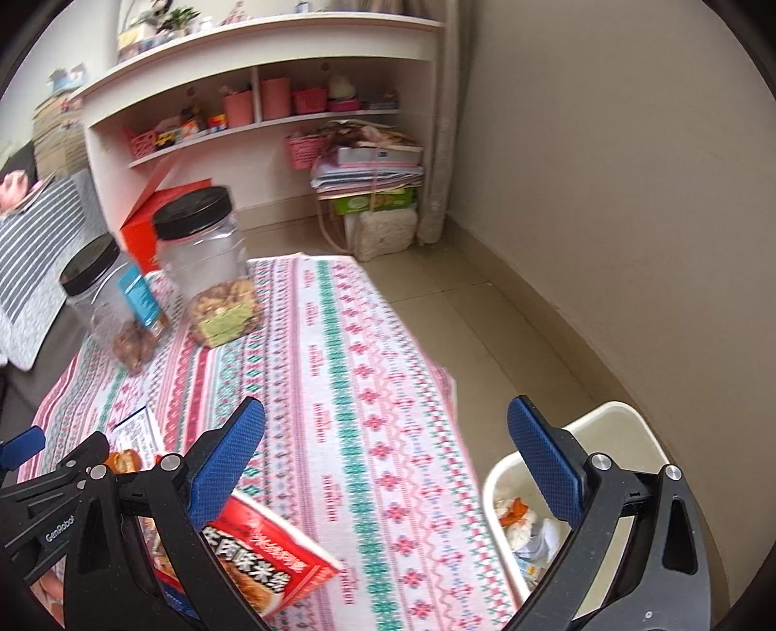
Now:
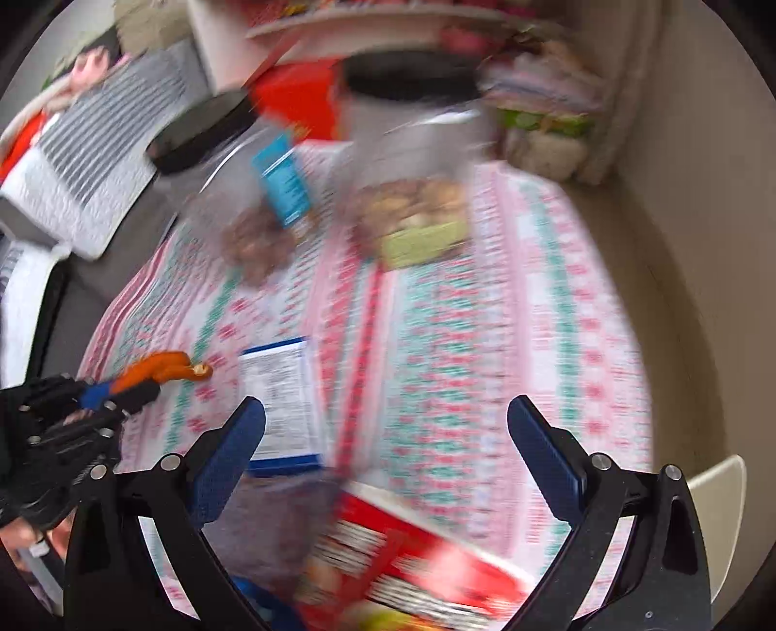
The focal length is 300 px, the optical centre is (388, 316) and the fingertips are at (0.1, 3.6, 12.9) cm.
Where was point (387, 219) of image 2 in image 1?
[205, 313]
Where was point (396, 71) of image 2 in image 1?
[179, 214]
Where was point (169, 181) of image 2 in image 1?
[74, 301]
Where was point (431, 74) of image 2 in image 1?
[199, 210]
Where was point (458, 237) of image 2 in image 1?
[249, 314]
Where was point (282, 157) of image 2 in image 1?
[136, 279]
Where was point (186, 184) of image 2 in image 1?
[85, 303]
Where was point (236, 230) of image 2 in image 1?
[120, 337]
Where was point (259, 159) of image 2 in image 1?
[122, 282]
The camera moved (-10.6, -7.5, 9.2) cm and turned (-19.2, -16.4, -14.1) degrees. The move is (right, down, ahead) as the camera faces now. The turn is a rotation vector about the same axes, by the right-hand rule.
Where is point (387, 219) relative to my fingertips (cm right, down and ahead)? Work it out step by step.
Same point in image 1: (205, 313)
Lens distortion: too large to triangulate
Depth by eye ≈ 21.3 cm
Right of the camera ≈ -0.1 cm
Down from the camera ≈ -7.2 cm
Offset = (right, down, depth) - fingertips = (-0.1, -7.2, 21.3) - (0.1, 3.6, 12.9) = (-0.2, -10.8, 8.4) cm
Is that point where the fingertips would close? no
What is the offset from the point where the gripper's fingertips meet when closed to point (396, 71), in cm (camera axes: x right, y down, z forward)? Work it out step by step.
Same point in image 1: (179, 214)
Lens distortion: too large to triangulate
Depth by eye ≈ 12.0 cm
Right of the camera ≈ 0.4 cm
Down from the camera ≈ -13.1 cm
Offset = (right, down, depth) - fingertips = (0.4, -13.1, 12.0) - (0.1, 3.6, 12.9) = (0.3, -16.7, -0.9) cm
Is that point where the fingertips would close? no
